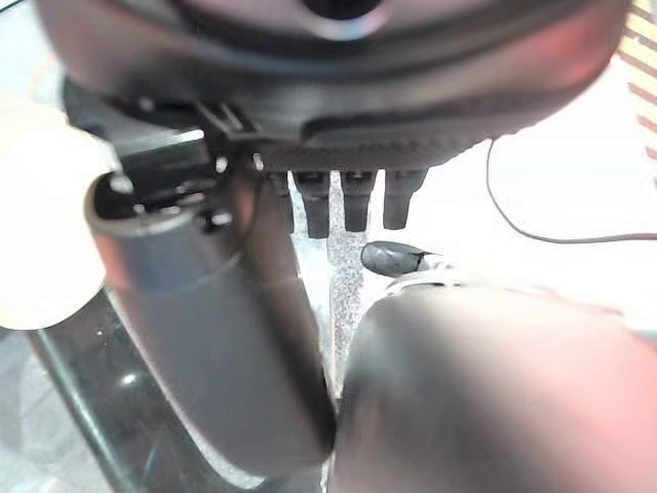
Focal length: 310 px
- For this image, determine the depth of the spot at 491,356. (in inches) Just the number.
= 3.8
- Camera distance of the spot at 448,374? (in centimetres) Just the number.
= 9.6
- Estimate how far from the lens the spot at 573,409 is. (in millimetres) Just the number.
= 78
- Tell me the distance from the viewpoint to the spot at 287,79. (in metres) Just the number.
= 0.049
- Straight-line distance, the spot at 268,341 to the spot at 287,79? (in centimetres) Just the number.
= 6.0
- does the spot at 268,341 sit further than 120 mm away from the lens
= no
